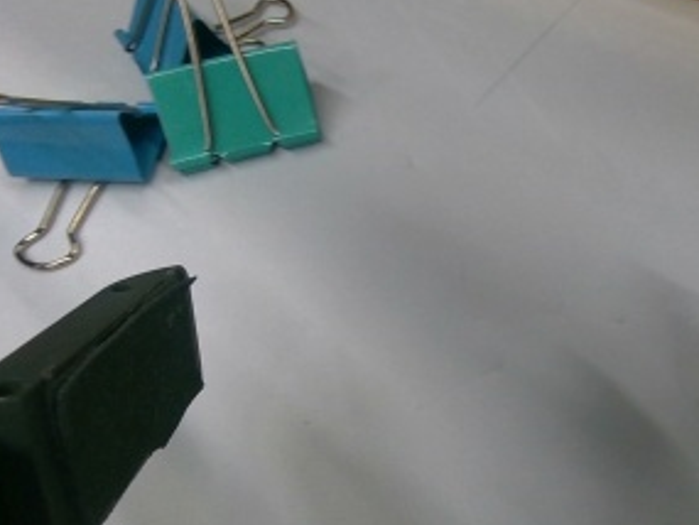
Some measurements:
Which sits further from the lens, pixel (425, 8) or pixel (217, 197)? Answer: pixel (425, 8)
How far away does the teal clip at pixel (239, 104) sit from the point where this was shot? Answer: 15.0 cm
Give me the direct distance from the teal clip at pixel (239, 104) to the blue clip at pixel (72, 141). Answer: 4.4 cm
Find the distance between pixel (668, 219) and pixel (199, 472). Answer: 12.4 cm
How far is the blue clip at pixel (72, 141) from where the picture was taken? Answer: 15.1 cm
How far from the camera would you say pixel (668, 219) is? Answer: 12.5 cm
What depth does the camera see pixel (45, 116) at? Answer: 14.7 cm
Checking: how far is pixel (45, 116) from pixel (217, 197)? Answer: 4.6 cm
